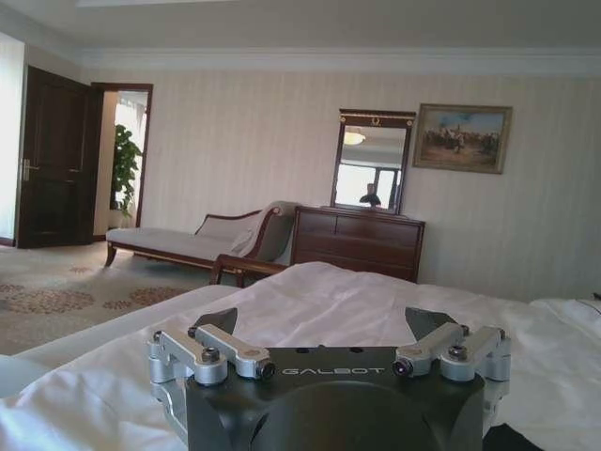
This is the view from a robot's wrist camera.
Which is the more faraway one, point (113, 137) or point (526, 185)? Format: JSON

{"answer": "point (113, 137)"}

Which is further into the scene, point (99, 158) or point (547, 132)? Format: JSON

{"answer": "point (99, 158)"}

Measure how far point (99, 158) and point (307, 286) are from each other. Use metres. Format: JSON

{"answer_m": 4.29}

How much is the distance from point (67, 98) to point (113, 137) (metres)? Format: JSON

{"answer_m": 0.70}

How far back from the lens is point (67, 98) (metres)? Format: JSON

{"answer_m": 4.21}

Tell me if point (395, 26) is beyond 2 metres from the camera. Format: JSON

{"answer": true}

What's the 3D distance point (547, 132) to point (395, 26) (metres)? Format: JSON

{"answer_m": 1.61}

